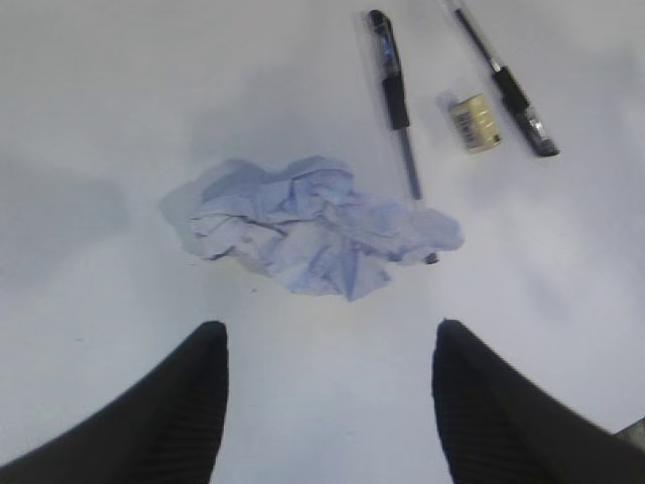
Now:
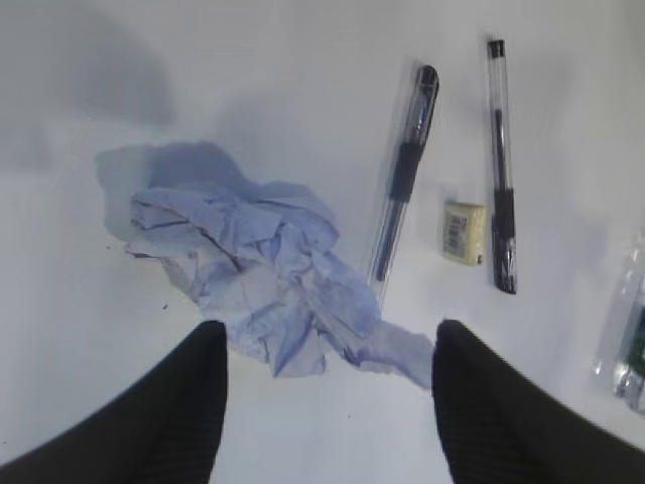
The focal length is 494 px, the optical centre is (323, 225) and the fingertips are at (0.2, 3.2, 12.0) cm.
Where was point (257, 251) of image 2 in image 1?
[283, 211]
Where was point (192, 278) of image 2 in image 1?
[258, 258]
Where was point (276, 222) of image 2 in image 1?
[287, 185]
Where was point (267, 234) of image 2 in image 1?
[283, 196]
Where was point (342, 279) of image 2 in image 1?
[356, 202]
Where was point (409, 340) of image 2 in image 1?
[426, 218]
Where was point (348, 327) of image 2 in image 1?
[376, 234]
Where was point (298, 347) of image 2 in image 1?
[355, 270]
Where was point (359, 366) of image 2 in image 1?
[402, 261]
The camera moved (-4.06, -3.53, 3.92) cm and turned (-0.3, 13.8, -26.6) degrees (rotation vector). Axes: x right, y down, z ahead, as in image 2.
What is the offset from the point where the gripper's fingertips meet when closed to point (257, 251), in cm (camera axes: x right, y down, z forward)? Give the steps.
In image 1: (283, 211)
Lens distortion: small
Without the rotation = (283, 211) rotated by (0.3, -13.8, 26.6) degrees = (175, 162)
Parallax in y = 162 - 251 = -89 px
Pixels from centre = 162 - 225 = -63 px
Depth = (focal length × move down - pixels from centre × move ahead) / parallax = (494 × (-3.53) - (-63) × 3.92) / (-89) = (-1743.82 - (-246.96)) / (-89) = -1496.86 / (-89) = 16.8 cm
Right of the camera = (x - centre x) × depth / focal length = (257 - 323) × 16.8 / 494 = -2.2 cm
Down from the camera = (y - centre y) × depth / focal length = (251 - 225) × 16.8 / 494 = 0.9 cm
From the fingertips = (right, down, depth) - fingertips = (-2.2, 0.9, 16.8) - (0.2, 3.2, 12.0) = (-2.4, -2.3, 4.8) cm
Between the fingers? no
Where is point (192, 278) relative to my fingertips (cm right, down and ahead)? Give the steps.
In image 1: (258, 258)
Lens distortion: small
Without the rotation = (258, 258) rotated by (0.3, -13.8, 26.6) degrees = (127, 194)
Parallax in y = 194 - 278 = -84 px
Pixels from centre = 194 - 225 = -31 px
Depth = (focal length × move down - pixels from centre × move ahead) / parallax = (494 × (-3.53) - (-31) × 3.92) / (-84) = (-1743.82 - (-121.52)) / (-84) = -1622.3 / (-84) = 19.3 cm
Right of the camera = (x - centre x) × depth / focal length = (192 - 323) × 19.3 / 494 = -5.1 cm
Down from the camera = (y - centre y) × depth / focal length = (278 - 225) × 19.3 / 494 = 2.1 cm
From the fingertips = (right, down, depth) - fingertips = (-5.1, 2.1, 19.3) - (0.2, 3.2, 12.0) = (-5.3, -1.1, 7.3) cm
Between the fingers? no
